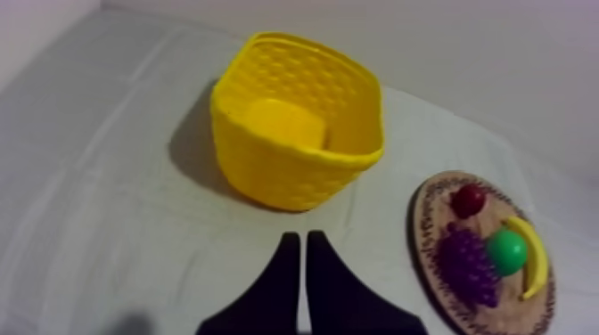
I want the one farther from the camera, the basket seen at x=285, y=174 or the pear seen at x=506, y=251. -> The pear is the farther one.
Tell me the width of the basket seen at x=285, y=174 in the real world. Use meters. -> Maybe 0.183 m.
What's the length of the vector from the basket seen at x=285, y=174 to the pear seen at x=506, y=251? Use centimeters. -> ~33.9 cm
